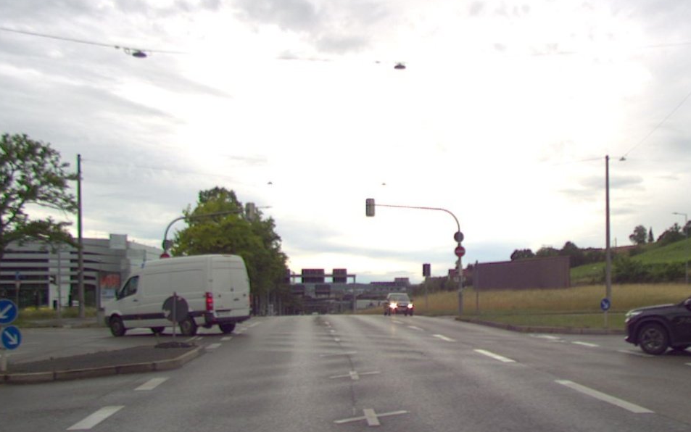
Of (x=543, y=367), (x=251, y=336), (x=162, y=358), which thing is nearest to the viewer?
(x=543, y=367)

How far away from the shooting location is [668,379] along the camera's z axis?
1068cm

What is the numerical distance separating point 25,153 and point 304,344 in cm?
3560

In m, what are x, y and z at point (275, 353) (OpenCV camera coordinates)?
(-1.54, 3.06, 16.53)

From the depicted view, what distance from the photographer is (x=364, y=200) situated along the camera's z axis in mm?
40139

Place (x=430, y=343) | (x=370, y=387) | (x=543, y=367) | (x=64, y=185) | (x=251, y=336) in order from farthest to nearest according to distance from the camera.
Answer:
1. (x=64, y=185)
2. (x=251, y=336)
3. (x=430, y=343)
4. (x=543, y=367)
5. (x=370, y=387)

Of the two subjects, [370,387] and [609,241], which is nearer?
[370,387]

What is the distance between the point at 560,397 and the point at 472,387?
57.2 inches

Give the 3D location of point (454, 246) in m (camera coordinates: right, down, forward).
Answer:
(5.86, 1.58, 37.98)

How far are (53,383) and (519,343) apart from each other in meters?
11.7

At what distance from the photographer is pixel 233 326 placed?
78.1 feet

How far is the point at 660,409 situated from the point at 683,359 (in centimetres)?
706

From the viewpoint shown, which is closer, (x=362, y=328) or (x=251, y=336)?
(x=251, y=336)

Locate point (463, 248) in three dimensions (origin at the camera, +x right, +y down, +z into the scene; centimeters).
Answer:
(632, 168, 3783)

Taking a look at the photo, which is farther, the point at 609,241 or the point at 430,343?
the point at 609,241

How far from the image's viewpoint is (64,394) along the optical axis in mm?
10834

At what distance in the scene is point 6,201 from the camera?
46163 millimetres

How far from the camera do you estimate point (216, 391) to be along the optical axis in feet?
34.4

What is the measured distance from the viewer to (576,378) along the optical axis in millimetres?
11001

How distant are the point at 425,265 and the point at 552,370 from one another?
39416 millimetres

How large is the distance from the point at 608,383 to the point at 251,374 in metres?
6.01

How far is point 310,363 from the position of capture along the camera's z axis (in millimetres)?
14180

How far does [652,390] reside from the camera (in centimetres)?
962
